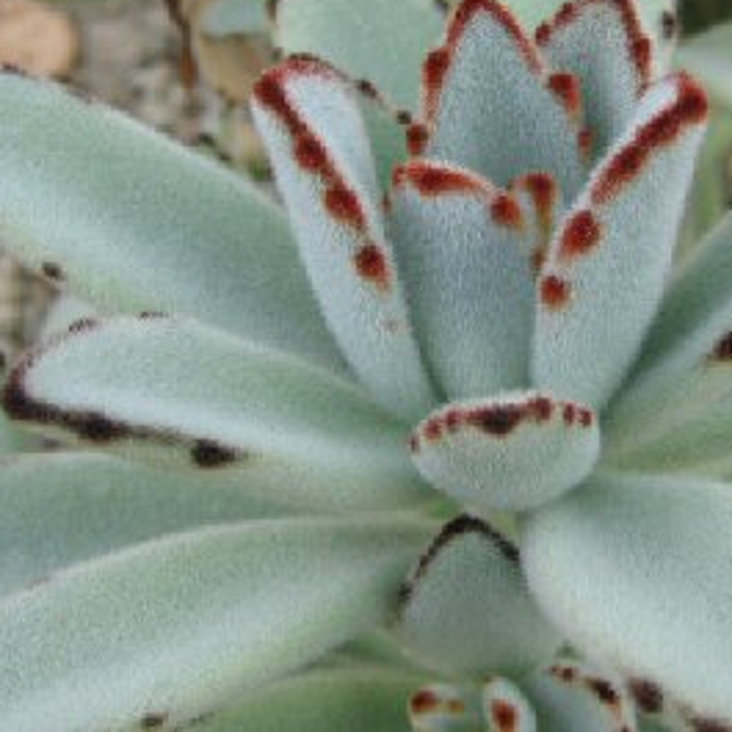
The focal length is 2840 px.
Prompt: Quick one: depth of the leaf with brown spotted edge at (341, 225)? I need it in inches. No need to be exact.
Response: 10 inches

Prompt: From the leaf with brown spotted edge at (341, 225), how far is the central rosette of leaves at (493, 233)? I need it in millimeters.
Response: 16 millimeters

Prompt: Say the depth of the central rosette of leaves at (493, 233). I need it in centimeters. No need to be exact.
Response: 26 centimeters

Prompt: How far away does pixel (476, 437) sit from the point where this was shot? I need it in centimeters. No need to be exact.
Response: 25 centimeters

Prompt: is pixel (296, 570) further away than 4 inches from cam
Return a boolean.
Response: True

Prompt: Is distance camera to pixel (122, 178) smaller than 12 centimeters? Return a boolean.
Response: False

